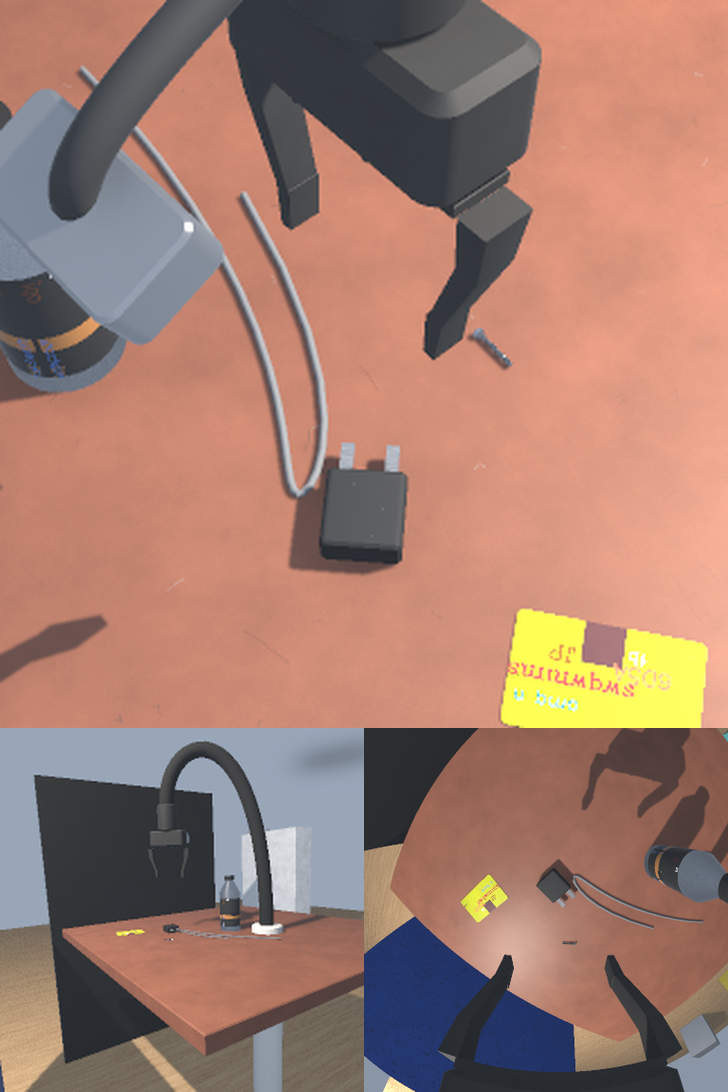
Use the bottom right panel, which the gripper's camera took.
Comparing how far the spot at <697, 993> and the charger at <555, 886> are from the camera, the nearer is the charger at <555, 886>.
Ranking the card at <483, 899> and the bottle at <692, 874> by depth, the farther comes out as the card.
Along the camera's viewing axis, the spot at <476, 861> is 28.5 centimetres out.
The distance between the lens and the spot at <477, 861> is 28.5 centimetres.
